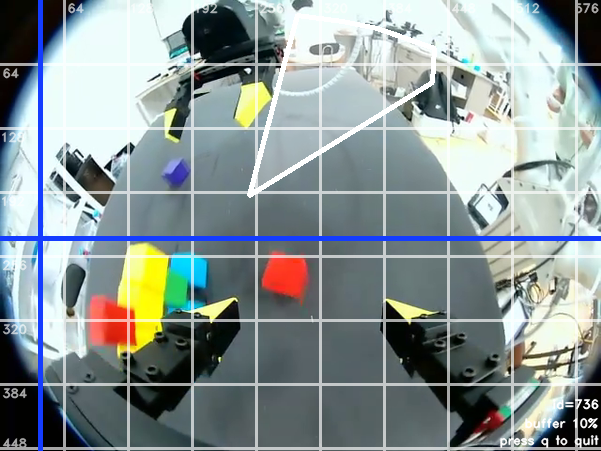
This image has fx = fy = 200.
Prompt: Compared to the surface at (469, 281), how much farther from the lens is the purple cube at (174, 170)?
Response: 7.4 centimetres

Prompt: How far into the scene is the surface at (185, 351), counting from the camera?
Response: 5.1 centimetres

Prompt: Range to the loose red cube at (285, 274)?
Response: 15.9 centimetres

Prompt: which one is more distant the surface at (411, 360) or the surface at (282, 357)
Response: the surface at (282, 357)

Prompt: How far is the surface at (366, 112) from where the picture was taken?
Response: 31.5 centimetres

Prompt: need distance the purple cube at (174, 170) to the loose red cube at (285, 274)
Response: 23.9 centimetres

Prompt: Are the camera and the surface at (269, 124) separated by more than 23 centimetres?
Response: yep

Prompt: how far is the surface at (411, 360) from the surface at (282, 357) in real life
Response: 13.1 centimetres

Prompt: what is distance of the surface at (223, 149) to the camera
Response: 29.1 centimetres

